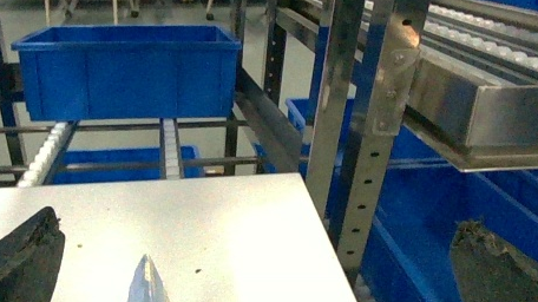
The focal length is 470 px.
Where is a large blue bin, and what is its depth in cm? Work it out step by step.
Location: (83, 72)
Edge pixels: (23, 73), (235, 73)
Apparent span = 235 - 23 = 212 px
True span: about 44.8 cm
Distance = focal length * true span / apparent span = 470 * 44.8 / 212 = 99.3 cm
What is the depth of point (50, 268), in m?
0.096
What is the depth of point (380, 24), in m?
0.585
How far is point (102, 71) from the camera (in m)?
0.995
